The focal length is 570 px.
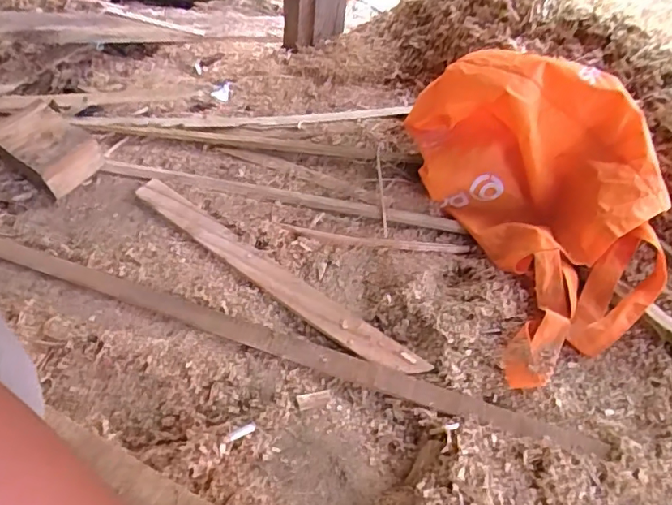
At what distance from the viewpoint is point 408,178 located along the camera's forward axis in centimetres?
77.8

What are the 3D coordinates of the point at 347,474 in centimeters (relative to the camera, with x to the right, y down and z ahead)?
(1.0, 19.6, 50.4)

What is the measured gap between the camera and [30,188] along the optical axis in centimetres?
73.6

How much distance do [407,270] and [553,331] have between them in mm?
173

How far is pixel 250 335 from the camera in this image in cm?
58.7

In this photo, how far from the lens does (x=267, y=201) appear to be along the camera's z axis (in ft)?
2.434

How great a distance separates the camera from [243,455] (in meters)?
0.499

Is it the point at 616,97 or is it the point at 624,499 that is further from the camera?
the point at 616,97

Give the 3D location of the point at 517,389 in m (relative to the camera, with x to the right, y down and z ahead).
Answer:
(0.178, 0.134, 0.557)

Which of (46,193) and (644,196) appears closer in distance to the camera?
(644,196)

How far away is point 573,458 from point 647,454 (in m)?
0.077

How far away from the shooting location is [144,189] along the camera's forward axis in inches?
28.87

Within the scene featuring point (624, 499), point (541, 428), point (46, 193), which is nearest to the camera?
point (624, 499)

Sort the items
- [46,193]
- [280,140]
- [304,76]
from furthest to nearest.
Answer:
[304,76] > [280,140] > [46,193]

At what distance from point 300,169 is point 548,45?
40.5 centimetres

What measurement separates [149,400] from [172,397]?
0.067 feet

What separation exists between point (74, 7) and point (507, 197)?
879 millimetres

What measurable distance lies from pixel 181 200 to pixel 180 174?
6.4 cm

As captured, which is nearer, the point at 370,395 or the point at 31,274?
the point at 370,395

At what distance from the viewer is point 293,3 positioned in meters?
1.007

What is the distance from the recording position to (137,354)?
555mm

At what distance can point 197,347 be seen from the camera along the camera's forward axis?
576 millimetres

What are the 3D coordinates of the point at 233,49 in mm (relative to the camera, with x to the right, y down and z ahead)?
(-193, -379, 1067)
